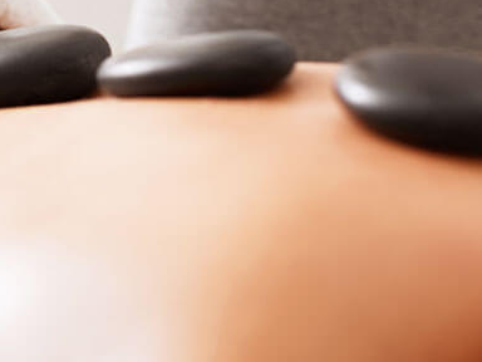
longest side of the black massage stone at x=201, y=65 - 74 mm
